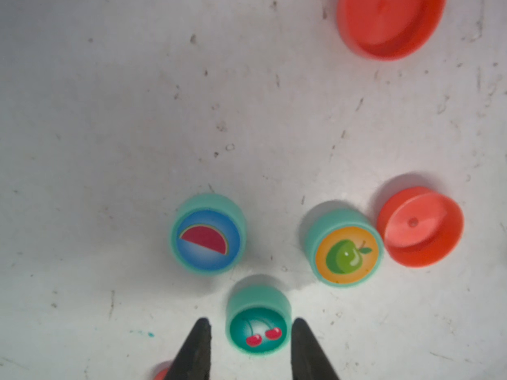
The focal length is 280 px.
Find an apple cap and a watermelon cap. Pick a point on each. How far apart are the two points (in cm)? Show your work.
Apple cap: pixel (345, 251), depth ≈ 9.6 cm
Watermelon cap: pixel (208, 238), depth ≈ 9.2 cm
Offset in the image plane ≈ 4.7 cm
Depth offset = 9.6 - 9.2 = 0.4 cm
Total distance = √(offset in the image plane² + depth offset²) = √(4.7² + 0.4²) = 4.7 cm
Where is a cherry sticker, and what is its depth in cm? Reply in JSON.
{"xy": [258, 329], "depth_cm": 10.5}
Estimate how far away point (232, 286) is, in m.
0.11
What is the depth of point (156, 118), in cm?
8.7
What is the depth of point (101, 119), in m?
0.09
